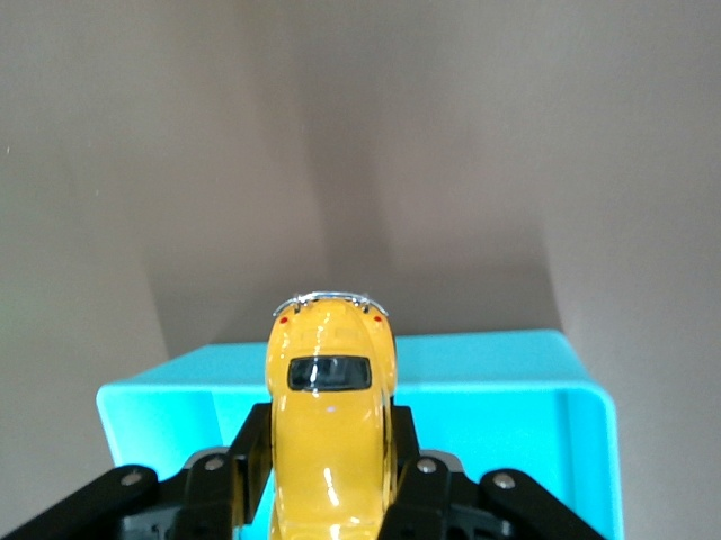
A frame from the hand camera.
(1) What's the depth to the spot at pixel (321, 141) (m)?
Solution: About 0.317 m
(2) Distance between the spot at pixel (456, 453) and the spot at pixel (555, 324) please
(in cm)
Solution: About 12.8 cm
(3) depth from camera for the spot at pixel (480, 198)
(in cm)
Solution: About 29.2 cm
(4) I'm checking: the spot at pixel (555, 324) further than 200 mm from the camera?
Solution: Yes
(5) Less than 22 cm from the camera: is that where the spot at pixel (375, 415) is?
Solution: Yes
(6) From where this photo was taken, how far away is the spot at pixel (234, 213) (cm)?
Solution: About 35.4 cm
